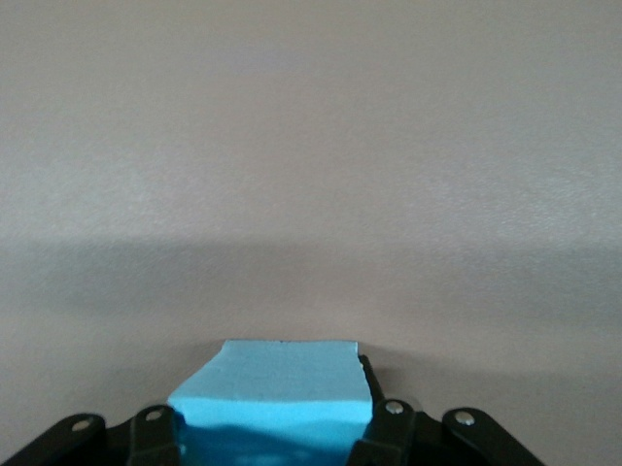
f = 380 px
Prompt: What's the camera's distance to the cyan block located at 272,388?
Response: around 11.3 cm

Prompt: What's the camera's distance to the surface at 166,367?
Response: around 16.7 cm

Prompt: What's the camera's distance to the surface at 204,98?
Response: around 16.8 cm

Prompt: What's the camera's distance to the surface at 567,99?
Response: around 15.6 cm

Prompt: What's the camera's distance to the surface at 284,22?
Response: around 16.5 cm

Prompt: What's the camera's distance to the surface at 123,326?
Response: around 16.9 cm

